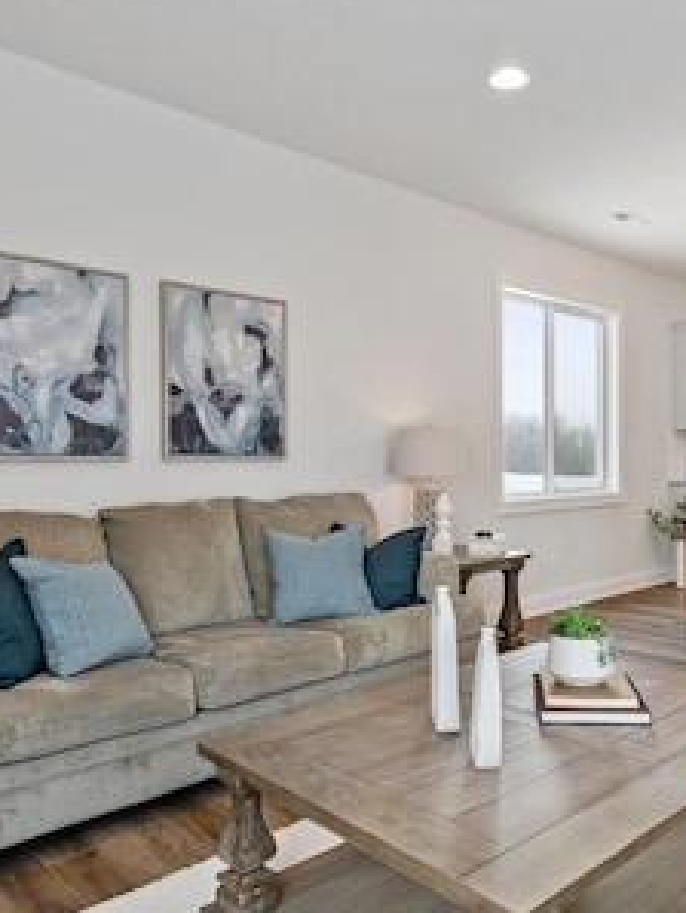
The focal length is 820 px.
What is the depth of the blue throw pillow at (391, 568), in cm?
370.7
